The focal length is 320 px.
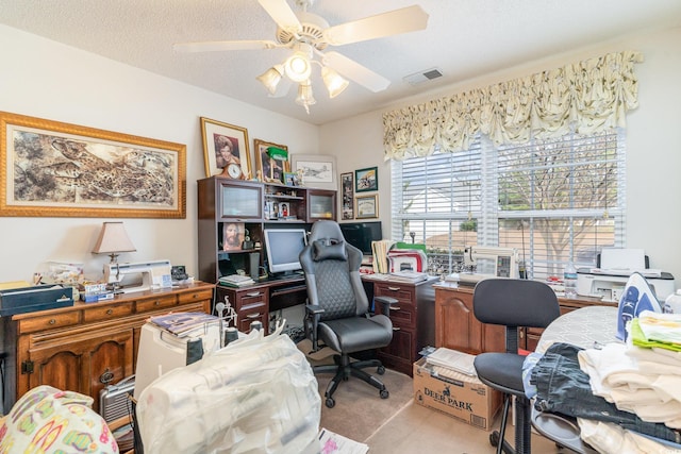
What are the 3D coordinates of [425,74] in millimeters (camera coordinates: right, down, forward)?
(738, -1327, 2824)

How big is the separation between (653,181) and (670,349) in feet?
7.24

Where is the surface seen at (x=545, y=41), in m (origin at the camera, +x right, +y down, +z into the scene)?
(1.47, -1.33, 2.32)

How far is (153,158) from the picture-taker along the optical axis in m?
2.80

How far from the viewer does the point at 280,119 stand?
382 cm

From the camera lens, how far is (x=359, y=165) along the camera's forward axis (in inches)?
152

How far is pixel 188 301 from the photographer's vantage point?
8.32ft

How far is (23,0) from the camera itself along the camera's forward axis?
186cm

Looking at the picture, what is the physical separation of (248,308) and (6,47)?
2.44m

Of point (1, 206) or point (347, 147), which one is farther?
point (347, 147)

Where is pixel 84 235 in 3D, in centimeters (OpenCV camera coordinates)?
(-192, 6, 244)

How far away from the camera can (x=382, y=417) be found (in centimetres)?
222

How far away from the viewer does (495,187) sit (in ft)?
9.69

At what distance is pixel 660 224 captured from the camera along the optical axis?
2.20m

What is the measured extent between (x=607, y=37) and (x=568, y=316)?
208 cm

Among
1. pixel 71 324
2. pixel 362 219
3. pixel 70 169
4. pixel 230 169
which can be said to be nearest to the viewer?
pixel 71 324

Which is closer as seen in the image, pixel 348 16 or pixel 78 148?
pixel 348 16

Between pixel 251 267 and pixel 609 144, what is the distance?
313 cm

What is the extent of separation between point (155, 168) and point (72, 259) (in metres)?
0.94

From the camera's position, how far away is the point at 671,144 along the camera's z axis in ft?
7.13

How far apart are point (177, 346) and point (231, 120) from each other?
2.69 m

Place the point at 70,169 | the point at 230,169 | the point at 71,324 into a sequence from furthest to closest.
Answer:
the point at 230,169, the point at 70,169, the point at 71,324

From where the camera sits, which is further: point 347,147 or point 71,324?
point 347,147
